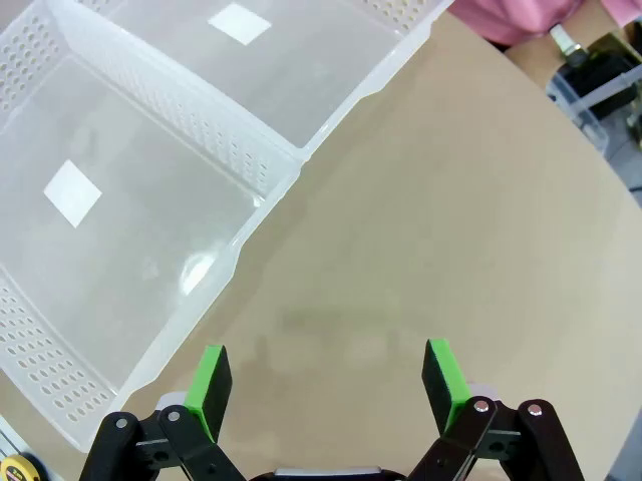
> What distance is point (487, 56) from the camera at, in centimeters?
32.5
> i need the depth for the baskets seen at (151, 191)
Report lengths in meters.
0.252
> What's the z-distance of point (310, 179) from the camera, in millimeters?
274
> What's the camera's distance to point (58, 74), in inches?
9.8
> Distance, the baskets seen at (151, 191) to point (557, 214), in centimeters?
36.6
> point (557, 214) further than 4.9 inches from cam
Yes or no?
Yes.
